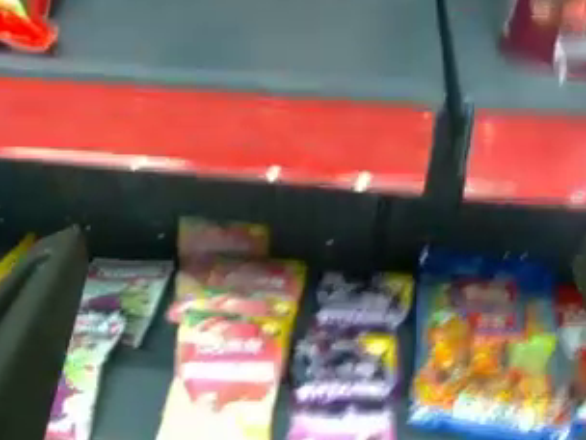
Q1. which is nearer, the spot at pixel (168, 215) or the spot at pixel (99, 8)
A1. The spot at pixel (99, 8)

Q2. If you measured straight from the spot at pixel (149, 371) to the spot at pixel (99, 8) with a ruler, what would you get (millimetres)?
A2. 411 mm

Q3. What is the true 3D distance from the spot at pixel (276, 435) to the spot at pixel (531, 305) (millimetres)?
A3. 322 mm

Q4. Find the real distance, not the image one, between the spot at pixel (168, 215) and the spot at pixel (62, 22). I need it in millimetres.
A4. 441 mm

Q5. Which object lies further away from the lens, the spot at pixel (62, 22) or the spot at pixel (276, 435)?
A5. The spot at pixel (276, 435)

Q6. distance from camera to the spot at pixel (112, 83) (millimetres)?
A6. 327 mm

